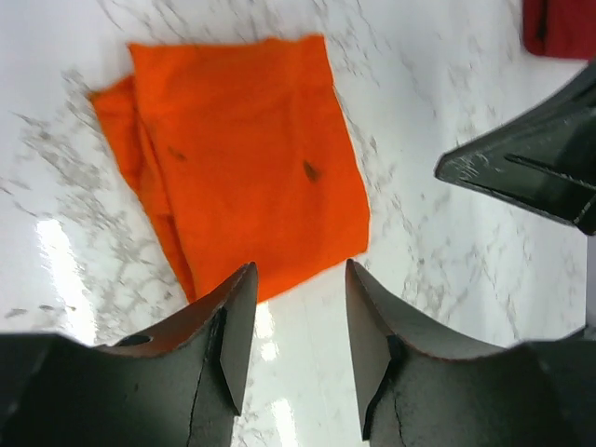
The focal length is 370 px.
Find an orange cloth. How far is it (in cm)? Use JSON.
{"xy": [228, 139], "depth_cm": 31.3}
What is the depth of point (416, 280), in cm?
45.2
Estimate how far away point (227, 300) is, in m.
0.100
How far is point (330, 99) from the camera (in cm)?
34.8
